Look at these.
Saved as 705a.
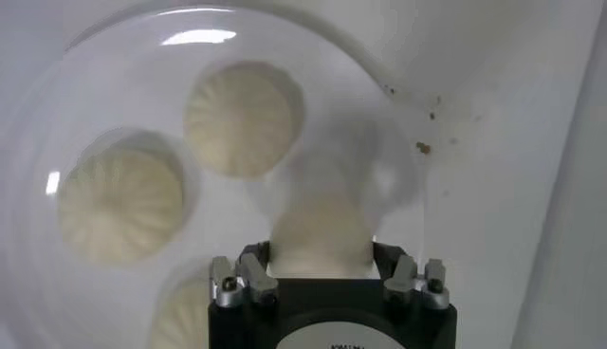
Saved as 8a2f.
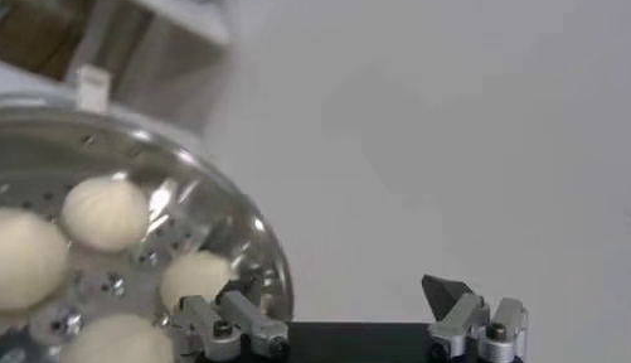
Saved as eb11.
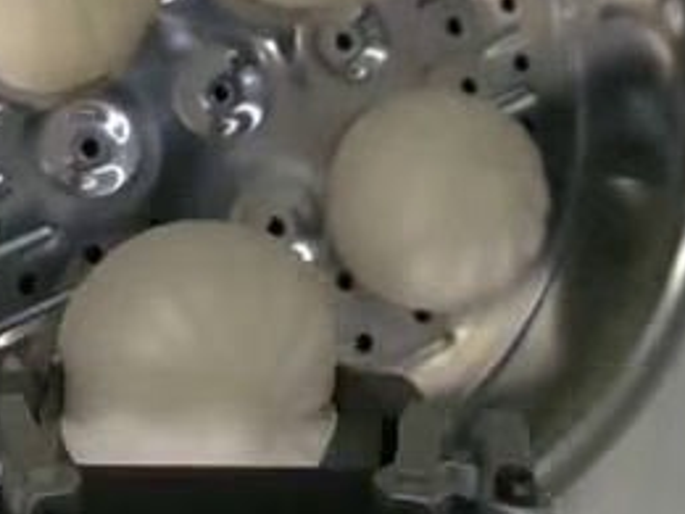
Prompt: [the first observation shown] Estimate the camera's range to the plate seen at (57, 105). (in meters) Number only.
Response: 0.210

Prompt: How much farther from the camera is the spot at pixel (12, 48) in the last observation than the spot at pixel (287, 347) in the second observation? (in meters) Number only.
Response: 0.106

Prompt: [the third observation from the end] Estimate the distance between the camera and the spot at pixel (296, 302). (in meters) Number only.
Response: 0.147

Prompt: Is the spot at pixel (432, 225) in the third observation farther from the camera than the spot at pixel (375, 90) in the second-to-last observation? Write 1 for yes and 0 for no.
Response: 0

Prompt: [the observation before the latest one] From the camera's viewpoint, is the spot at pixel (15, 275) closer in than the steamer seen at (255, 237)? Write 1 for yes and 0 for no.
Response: 1

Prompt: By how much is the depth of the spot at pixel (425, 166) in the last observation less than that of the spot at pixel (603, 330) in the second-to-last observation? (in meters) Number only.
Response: 0.130

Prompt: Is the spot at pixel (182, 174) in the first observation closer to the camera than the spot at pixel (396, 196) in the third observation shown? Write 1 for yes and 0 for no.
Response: 1

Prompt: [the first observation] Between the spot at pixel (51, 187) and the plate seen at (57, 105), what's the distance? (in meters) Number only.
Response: 0.058

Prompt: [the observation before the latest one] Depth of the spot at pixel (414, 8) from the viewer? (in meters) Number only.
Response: 0.634

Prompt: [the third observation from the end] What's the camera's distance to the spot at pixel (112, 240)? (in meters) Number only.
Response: 0.198

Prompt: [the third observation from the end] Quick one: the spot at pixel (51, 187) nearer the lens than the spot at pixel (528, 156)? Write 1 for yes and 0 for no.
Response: 1

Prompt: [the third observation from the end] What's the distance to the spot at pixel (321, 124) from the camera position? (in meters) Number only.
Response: 0.257

